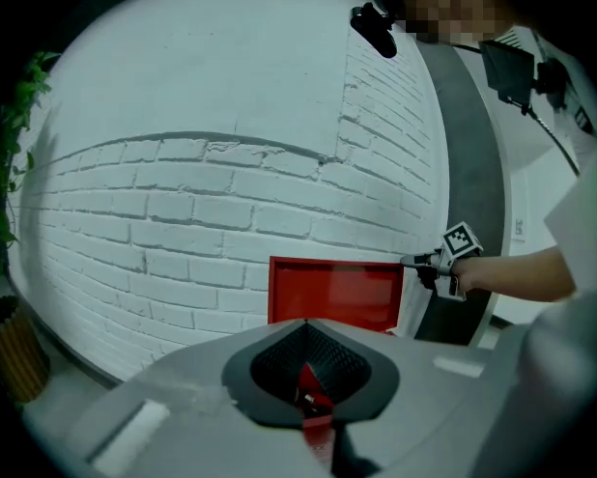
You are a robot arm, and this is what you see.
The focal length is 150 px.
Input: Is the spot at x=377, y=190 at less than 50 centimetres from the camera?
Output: yes
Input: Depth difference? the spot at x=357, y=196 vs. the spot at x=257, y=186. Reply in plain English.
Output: The spot at x=357, y=196 sits 4.9 centimetres further back.
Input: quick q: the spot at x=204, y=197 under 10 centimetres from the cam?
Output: no
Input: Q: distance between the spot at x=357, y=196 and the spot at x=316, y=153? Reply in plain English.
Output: Straight line: 13.6 centimetres.
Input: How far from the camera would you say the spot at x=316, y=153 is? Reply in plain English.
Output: Roughly 28.6 centimetres.
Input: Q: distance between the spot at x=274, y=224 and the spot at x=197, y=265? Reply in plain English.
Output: roughly 18.2 centimetres
